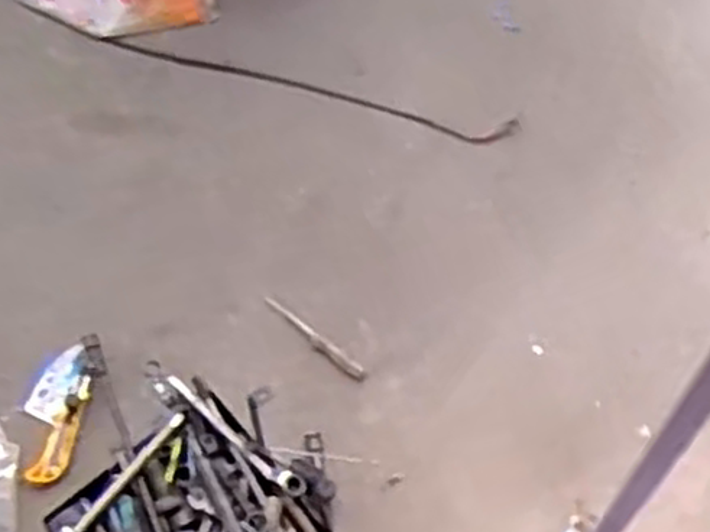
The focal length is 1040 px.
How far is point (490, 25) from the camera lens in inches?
59.71

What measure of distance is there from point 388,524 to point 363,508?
34 mm

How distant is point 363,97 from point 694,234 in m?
0.488

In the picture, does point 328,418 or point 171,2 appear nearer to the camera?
point 328,418

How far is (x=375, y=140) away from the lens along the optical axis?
145.0 centimetres

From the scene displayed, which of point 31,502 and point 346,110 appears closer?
point 31,502

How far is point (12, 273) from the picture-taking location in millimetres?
1284

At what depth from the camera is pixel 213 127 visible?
4.631 feet

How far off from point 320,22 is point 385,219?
1.015 ft

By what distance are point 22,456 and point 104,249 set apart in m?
0.267

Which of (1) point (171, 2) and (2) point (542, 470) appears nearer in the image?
(2) point (542, 470)

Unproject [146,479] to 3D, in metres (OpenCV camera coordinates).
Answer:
(-0.238, 0.243, 1.194)

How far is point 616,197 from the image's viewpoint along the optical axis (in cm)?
144.5

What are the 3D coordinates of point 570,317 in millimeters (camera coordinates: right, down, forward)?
(282, 67, 1375)

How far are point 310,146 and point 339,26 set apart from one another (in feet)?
0.637

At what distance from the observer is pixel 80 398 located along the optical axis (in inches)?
49.87

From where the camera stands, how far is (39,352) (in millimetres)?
1270

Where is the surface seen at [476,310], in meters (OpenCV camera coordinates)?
(0.161, 0.058, 1.392)

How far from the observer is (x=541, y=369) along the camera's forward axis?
52.73 inches

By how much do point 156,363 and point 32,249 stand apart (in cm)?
22.3

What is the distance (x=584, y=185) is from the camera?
1456 mm
